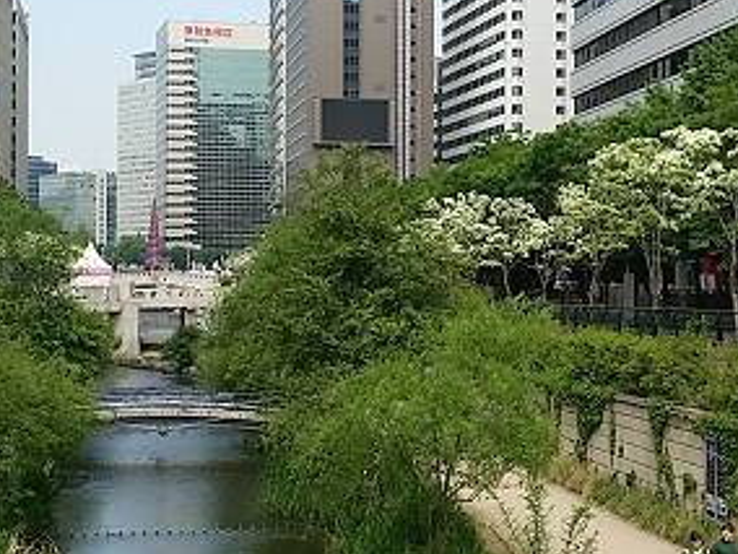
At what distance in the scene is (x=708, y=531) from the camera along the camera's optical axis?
113ft

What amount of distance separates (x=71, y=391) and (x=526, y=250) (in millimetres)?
27126

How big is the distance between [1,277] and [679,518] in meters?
31.7

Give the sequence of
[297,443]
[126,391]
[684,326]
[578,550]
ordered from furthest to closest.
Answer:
[126,391], [684,326], [297,443], [578,550]

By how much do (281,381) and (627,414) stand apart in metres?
9.26

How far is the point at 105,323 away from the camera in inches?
2508

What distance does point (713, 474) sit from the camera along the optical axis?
35109 millimetres

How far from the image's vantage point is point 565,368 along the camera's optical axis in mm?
46763

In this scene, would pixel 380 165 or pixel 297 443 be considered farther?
pixel 380 165

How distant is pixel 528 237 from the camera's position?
65.1 m

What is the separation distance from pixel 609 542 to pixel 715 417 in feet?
13.5

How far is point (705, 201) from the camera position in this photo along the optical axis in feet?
153

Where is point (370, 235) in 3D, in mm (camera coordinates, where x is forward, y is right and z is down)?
(40678, 35, -1061)

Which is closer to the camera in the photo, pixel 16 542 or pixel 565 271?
pixel 16 542

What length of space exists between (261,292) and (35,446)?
305 inches

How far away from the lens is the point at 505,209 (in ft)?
227

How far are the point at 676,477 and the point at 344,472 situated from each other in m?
9.30

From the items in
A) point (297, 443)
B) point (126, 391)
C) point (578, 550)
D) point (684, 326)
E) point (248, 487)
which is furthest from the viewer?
point (126, 391)

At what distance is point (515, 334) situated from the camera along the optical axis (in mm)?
41766

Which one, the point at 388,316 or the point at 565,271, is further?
the point at 565,271

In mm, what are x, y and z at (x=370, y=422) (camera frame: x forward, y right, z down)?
(31127, 28, 2832)

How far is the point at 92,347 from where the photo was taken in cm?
5818

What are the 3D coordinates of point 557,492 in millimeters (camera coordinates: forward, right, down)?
(44366, 5236, 5990)
